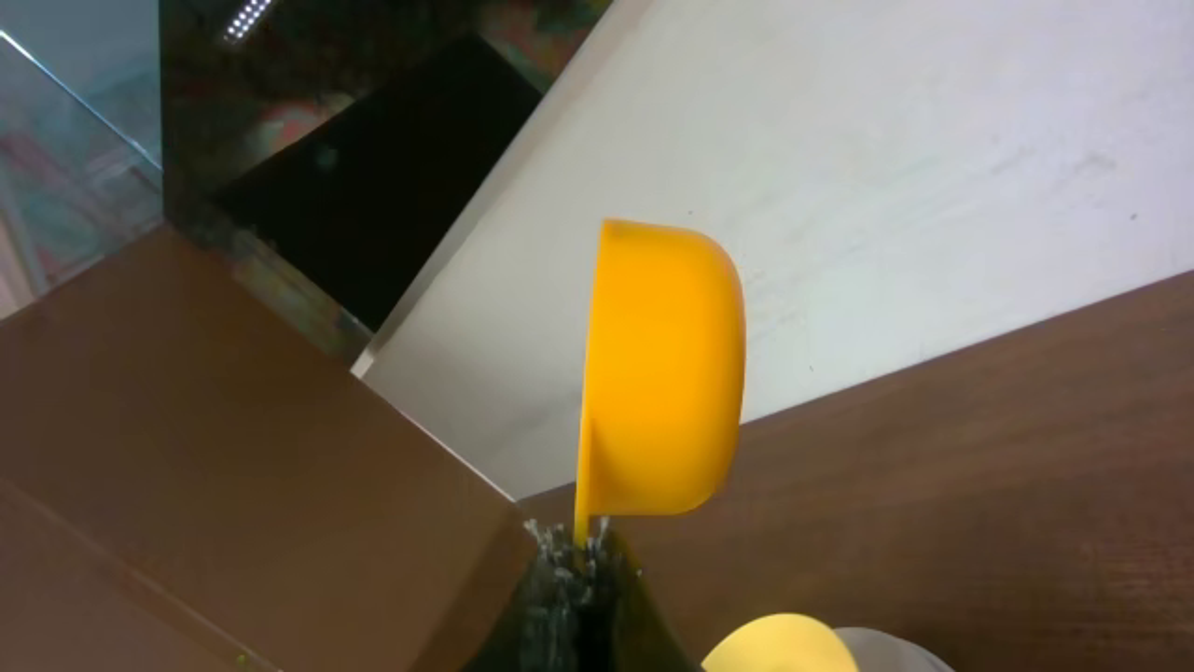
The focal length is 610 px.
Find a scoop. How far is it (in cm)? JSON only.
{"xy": [665, 357], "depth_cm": 10.3}
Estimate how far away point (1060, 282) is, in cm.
42.1
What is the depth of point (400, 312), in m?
0.872
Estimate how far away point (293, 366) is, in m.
1.016
